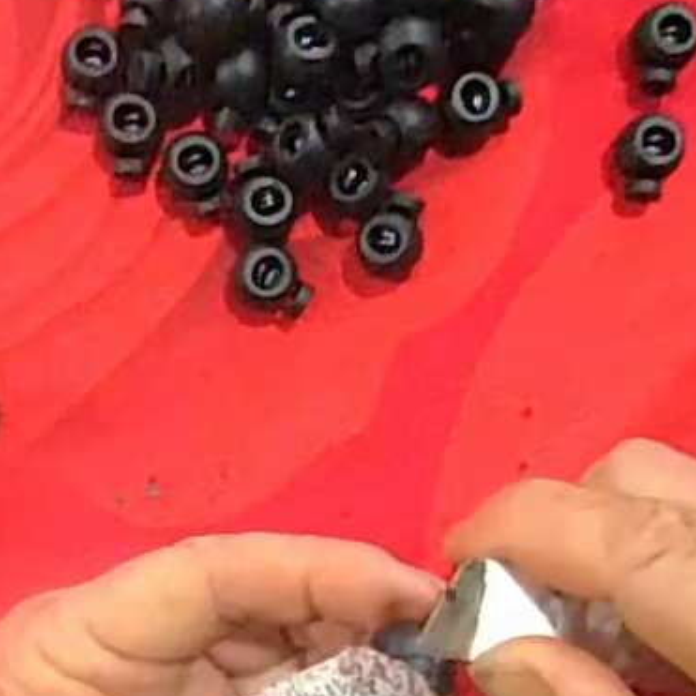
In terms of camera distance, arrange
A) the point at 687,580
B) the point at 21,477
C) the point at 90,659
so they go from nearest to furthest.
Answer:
1. the point at 687,580
2. the point at 90,659
3. the point at 21,477

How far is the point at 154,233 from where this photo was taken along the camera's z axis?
10.17 inches

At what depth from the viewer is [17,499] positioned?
0.244m

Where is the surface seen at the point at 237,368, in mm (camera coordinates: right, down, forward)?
(-27, 5, 256)

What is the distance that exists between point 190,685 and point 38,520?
2.47 inches

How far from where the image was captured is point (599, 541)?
0.566ft

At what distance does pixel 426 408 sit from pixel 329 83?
0.256 feet

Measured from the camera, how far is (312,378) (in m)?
0.257

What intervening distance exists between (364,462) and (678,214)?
9.7 centimetres

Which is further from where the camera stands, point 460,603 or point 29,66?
point 29,66

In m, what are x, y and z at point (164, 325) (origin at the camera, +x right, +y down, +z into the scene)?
(-0.045, -0.005, 0.256)

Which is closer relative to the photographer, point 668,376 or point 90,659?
point 90,659

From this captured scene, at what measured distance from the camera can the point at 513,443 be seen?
0.833 ft

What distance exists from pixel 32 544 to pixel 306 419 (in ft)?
0.237

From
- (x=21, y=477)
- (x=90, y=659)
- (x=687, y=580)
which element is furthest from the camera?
(x=21, y=477)

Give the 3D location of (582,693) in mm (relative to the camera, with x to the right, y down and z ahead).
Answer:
(39, 57, 171)

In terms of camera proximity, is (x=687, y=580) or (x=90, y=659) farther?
(x=90, y=659)

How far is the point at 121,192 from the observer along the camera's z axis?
25.8cm

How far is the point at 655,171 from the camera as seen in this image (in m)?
0.262

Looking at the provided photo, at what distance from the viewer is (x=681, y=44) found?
0.265 m

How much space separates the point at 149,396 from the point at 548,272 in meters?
0.101

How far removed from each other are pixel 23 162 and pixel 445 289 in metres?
0.105

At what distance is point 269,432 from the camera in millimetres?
255
